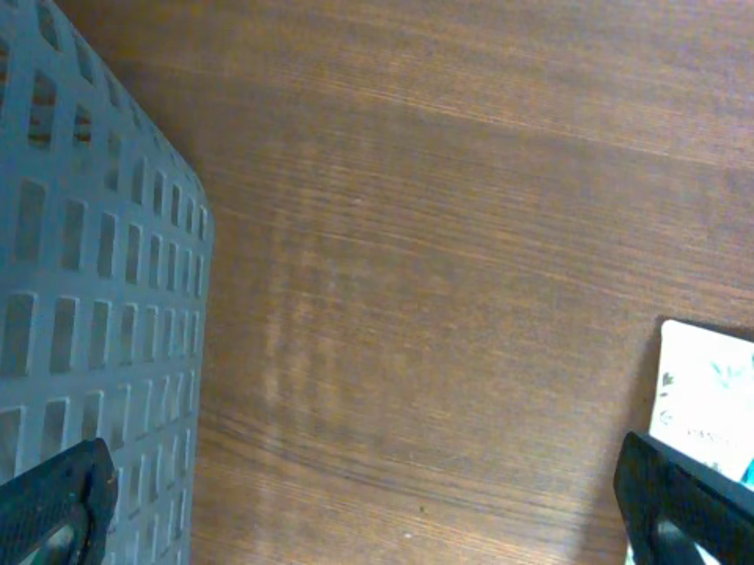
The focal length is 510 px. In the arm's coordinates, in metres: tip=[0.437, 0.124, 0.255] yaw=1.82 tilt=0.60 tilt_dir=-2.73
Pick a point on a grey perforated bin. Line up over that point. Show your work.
Grey perforated bin: pixel (38, 291)
Going straight down, the gripper lands at: (408, 383)
Error right in the picture ≈ -0.115 m
Error up in the picture ≈ 0.040 m
Picture right, in the arm's axes = (cos(yaw), sin(yaw)) = (cos(1.82), sin(1.82)) = (-0.247, 0.969)
Picture up, in the arm's axes = (-sin(yaw), cos(yaw)) = (-0.969, -0.247)
Move = error right · picture right + error up · picture up = -0.115 · (-0.247, 0.969) + 0.040 · (-0.969, -0.247) = (-0.010, -0.121) m
New position = tip + move = (0.437, 0.124) + (-0.010, -0.121) = (0.427, 0.003) m
Distance to move = √((-0.010)² + (-0.121)²) = 0.121 m
Lined up to begin with (within 0.02 m)? 0.121 ≥ 0.02, so no
